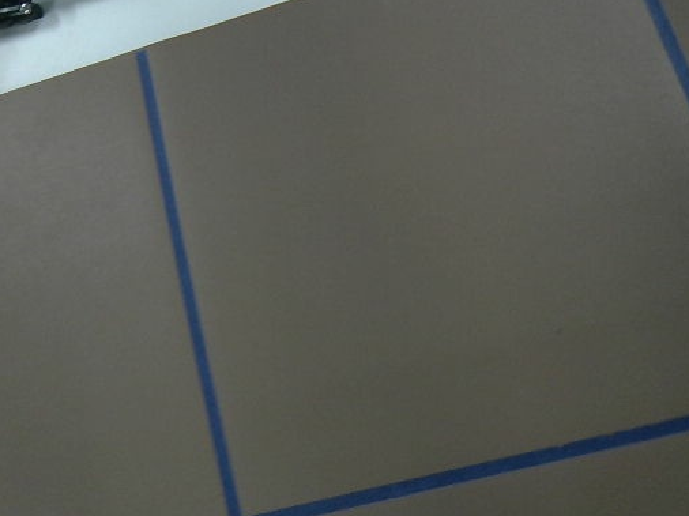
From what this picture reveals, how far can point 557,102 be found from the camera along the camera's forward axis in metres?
0.480

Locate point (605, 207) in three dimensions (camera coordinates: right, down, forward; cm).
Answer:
(18.8, -3.6, 45.7)

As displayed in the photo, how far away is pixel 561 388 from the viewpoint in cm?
43.4

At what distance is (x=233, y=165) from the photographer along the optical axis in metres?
0.513

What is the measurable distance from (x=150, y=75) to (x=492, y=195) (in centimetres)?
30.4

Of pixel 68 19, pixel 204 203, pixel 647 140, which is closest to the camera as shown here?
pixel 647 140

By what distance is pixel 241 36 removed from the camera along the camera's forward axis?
53.8 centimetres

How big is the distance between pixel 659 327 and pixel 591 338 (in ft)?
0.150

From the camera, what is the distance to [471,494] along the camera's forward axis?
0.429m

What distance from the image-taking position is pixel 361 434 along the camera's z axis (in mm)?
449

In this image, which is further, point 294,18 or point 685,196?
point 294,18

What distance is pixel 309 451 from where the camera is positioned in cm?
45.3

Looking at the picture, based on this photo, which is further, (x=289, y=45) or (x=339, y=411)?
(x=289, y=45)

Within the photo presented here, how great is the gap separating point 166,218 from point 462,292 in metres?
0.242

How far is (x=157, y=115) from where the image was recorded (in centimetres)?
53.5

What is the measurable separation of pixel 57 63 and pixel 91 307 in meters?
0.314

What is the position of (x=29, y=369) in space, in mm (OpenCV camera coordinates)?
(-252, 89, 503)

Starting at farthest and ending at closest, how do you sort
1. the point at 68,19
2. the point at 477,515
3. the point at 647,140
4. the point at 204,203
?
1. the point at 68,19
2. the point at 204,203
3. the point at 647,140
4. the point at 477,515

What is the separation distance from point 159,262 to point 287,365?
0.442ft

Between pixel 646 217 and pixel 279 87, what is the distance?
29.7 centimetres

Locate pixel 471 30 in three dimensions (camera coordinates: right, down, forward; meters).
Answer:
(0.100, -0.178, 0.504)

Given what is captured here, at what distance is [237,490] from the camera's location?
0.455 metres

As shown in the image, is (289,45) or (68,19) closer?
(289,45)
